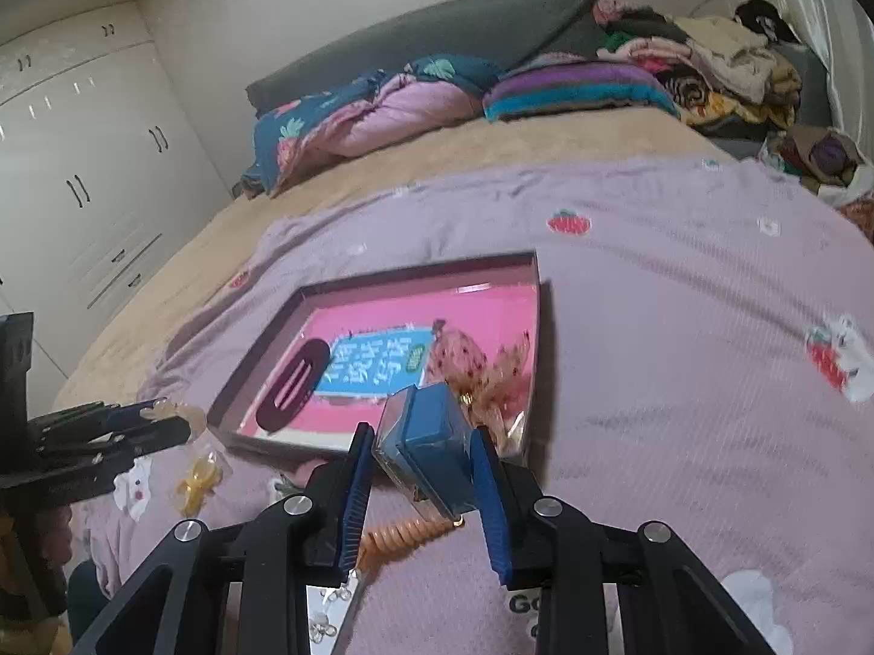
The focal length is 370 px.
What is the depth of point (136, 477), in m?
0.355
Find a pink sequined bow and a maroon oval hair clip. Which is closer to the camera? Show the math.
Pink sequined bow: pixel (493, 393), depth ≈ 25.2 cm
Maroon oval hair clip: pixel (292, 387), depth ≈ 34.6 cm
Comparison: 25.2 < 34.6
Closer to the camera: pink sequined bow
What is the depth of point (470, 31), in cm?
140.5
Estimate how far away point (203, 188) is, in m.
2.341
